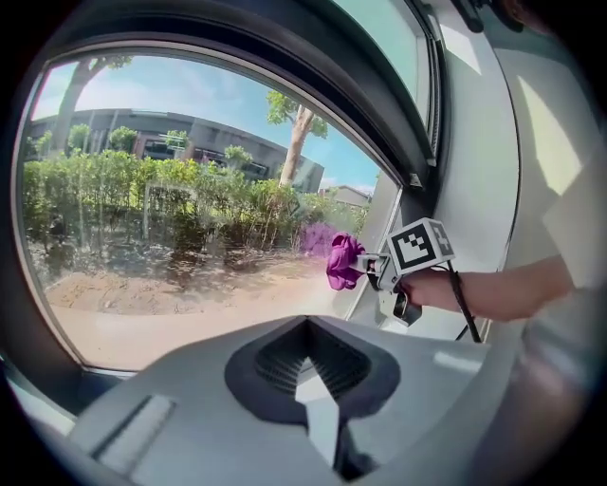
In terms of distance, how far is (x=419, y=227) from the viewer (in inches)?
6.71

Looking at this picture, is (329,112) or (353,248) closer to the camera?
(329,112)

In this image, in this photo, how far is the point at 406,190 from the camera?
41.4 centimetres

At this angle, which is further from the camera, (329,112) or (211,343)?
(329,112)

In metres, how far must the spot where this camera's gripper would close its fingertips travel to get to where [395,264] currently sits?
0.15

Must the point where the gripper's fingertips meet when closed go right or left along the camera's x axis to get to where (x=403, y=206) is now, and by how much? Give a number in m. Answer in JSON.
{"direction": "right", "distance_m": 0.336}

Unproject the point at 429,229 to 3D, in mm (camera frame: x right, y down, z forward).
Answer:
(174, -19, 159)

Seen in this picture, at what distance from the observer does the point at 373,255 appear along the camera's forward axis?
24.6 cm

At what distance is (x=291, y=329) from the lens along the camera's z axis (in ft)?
0.28

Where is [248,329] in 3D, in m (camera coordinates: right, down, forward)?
(-0.035, 0.055, 0.080)

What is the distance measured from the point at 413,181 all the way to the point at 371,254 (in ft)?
1.13

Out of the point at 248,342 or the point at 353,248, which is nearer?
the point at 248,342

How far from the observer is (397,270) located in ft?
0.61

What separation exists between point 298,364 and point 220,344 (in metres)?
0.06

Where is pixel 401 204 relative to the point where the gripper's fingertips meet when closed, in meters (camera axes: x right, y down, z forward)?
(0.332, -0.187, 0.318)

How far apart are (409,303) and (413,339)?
0.635ft

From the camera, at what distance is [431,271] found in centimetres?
17.8

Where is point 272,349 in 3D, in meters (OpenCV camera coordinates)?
(-0.017, 0.059, 0.067)

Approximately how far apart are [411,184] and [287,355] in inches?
22.00

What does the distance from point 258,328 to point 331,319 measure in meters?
0.05

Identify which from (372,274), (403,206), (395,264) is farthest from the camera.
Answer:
(403,206)

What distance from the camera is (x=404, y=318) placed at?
0.639 feet

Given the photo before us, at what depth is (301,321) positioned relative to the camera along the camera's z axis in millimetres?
96

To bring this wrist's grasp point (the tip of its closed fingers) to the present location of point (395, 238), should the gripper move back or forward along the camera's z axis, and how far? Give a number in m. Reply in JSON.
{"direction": "forward", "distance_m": 0.088}

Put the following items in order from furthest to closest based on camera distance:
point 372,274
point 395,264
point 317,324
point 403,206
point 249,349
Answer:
point 403,206 → point 372,274 → point 395,264 → point 317,324 → point 249,349

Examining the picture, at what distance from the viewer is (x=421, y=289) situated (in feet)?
0.60

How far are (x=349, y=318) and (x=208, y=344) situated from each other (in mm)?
604
